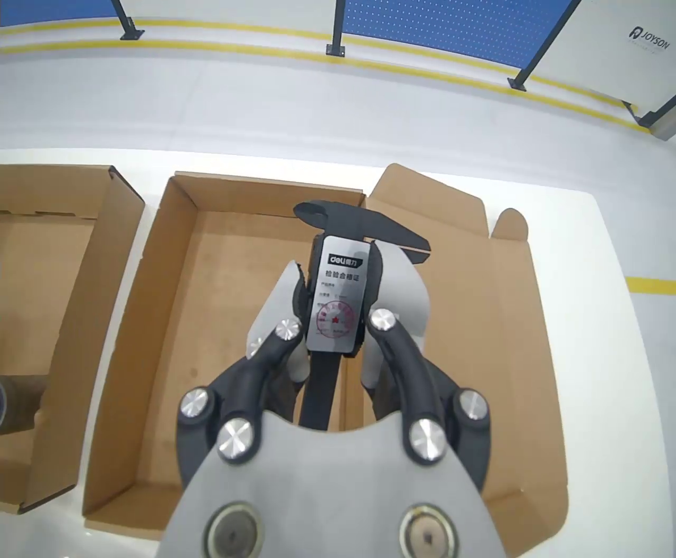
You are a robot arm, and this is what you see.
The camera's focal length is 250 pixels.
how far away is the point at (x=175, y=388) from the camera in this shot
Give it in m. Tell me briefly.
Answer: The depth of the point at (x=175, y=388) is 0.252m.
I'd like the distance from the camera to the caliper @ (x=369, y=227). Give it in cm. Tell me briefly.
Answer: The z-distance from the camera to the caliper @ (x=369, y=227) is 12.0cm.
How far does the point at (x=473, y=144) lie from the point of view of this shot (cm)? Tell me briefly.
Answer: In this image, the depth of the point at (x=473, y=144) is roughly 156.8cm.
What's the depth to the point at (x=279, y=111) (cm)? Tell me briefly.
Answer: The z-distance from the camera to the point at (x=279, y=111) is 146.8cm.
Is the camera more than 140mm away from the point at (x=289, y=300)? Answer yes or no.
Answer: no
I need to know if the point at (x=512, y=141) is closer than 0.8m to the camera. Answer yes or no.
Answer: no
